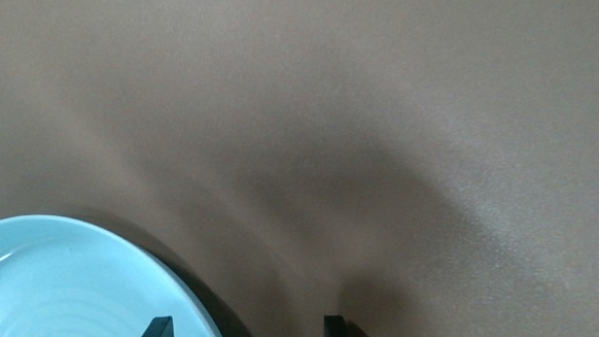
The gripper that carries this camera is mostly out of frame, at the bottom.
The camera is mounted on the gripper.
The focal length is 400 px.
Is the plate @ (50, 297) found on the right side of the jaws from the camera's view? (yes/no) No
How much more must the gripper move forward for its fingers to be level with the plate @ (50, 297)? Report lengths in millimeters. 20 mm
